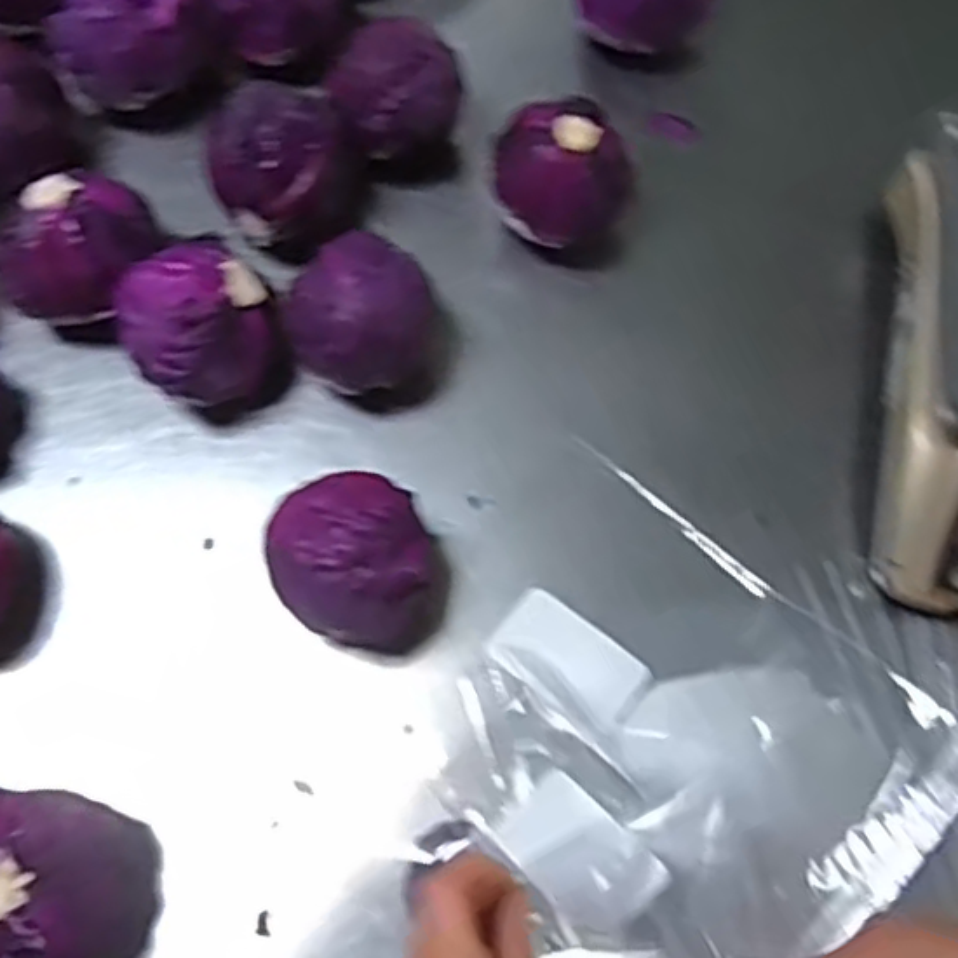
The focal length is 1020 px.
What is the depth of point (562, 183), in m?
0.714
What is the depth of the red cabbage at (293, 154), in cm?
75.8
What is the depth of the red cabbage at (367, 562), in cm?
65.9
